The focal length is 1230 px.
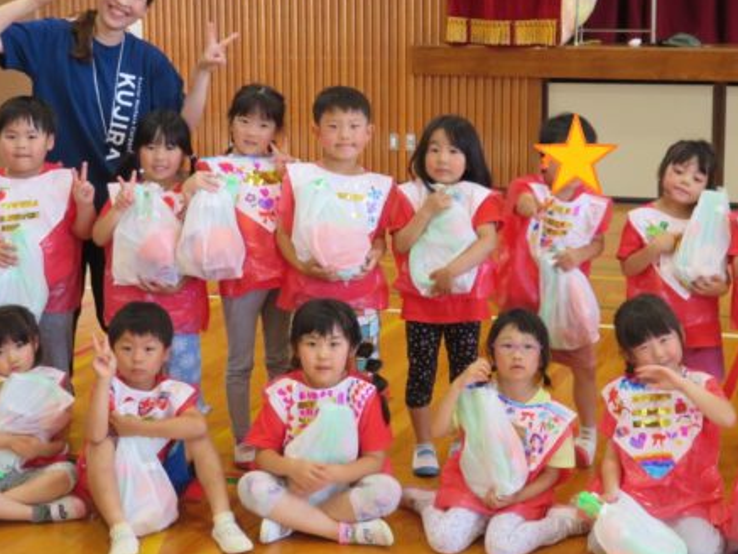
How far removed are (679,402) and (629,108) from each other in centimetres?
537

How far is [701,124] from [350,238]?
17.0 feet

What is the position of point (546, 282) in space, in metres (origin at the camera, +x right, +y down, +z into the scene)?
(0.51, 0.02, 3.53)

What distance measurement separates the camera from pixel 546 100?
8462mm

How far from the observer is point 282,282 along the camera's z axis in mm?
3613

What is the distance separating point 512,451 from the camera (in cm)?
310

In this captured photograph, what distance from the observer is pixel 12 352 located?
338 cm

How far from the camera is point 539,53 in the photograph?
824cm

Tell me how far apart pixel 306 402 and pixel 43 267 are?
932 mm

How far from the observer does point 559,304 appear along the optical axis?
350cm

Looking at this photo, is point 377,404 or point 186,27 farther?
point 186,27

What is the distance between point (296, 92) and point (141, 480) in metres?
6.29

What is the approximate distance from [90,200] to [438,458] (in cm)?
129

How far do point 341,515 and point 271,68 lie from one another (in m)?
6.47

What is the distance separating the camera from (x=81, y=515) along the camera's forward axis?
340 cm

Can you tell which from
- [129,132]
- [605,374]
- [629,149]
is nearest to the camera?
[129,132]

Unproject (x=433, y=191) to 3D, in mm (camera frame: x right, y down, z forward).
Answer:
(180, -239, 3430)

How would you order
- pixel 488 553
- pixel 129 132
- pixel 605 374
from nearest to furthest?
pixel 488 553 → pixel 129 132 → pixel 605 374

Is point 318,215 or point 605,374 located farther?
point 605,374

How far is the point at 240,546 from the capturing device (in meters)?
3.15

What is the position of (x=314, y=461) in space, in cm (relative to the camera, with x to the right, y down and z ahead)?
(-14, 47, 318)

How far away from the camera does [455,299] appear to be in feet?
11.6

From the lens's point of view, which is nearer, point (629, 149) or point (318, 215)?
point (318, 215)
